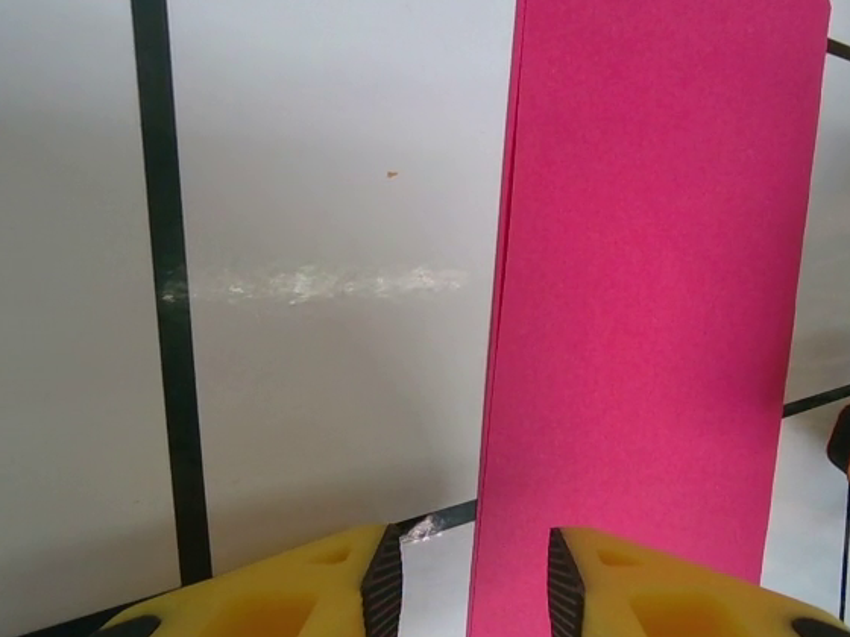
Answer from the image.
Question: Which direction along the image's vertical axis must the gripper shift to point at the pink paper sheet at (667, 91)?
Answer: up

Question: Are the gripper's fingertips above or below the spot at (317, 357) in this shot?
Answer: below

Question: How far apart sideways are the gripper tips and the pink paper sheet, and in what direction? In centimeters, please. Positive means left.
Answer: -4.1

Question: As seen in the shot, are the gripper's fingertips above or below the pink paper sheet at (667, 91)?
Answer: below

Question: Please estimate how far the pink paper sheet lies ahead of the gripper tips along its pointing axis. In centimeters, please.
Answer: 6.7

